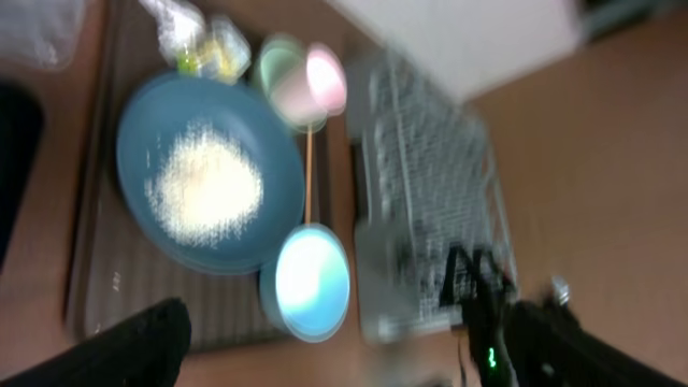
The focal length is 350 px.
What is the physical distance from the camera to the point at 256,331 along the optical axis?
14.93 inches

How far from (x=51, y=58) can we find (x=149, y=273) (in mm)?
201

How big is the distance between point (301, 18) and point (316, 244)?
14.93 inches

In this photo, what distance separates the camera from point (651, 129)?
0.761 m

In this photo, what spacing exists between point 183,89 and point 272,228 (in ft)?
0.568

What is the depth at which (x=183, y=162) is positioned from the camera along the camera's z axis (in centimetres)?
35.8

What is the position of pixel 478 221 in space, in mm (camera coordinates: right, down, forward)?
(281, 59, 743)

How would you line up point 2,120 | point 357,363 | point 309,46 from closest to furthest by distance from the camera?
point 2,120, point 357,363, point 309,46

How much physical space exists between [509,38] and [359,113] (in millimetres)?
549

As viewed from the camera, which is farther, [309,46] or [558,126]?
[558,126]

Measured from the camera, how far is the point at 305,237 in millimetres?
432

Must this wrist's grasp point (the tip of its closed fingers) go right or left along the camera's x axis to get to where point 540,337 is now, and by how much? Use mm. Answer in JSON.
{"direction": "right", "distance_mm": 45}

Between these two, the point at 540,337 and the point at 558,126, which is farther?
the point at 558,126

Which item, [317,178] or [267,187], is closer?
[267,187]

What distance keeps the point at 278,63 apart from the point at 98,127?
0.236 m

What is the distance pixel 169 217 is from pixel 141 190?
35mm

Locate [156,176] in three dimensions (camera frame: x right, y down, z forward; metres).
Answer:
(-0.183, -0.017, 0.334)

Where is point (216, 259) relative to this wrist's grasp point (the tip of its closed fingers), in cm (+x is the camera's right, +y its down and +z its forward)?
(-12.7, 3.0, 24.7)

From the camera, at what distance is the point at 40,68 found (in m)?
0.286

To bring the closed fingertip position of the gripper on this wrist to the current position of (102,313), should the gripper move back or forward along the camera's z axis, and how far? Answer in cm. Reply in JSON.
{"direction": "forward", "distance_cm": 18.4}

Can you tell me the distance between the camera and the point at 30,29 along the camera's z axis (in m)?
0.285

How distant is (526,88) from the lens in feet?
3.113

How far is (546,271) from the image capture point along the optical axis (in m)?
0.841

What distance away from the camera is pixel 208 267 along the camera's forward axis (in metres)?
0.323

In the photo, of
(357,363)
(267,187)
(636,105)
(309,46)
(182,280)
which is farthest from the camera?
(636,105)

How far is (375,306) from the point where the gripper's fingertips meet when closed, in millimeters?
437

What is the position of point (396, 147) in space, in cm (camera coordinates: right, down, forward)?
(7.6, -7.2, 54.2)
